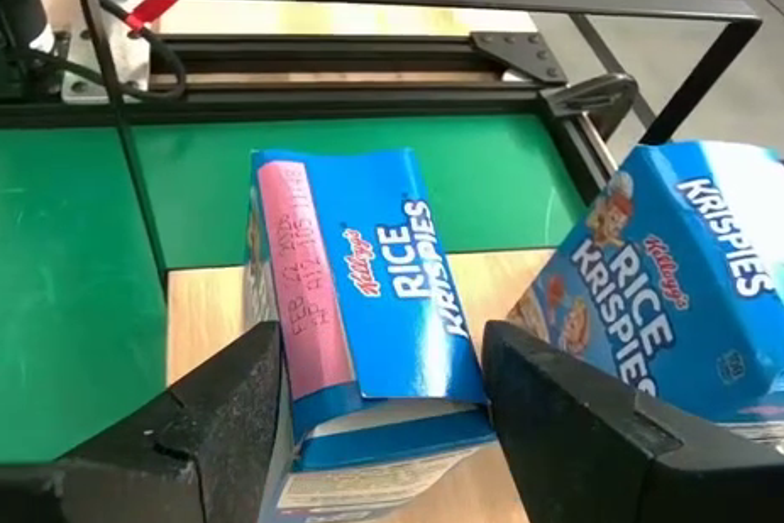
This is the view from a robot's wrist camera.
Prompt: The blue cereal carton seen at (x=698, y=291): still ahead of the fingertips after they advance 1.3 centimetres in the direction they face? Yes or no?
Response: yes

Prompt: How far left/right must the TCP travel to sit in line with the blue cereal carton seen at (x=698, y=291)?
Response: 7.5 centimetres to the right, roughly.

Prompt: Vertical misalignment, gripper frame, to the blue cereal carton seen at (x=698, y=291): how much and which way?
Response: You need 0.2 centimetres up.

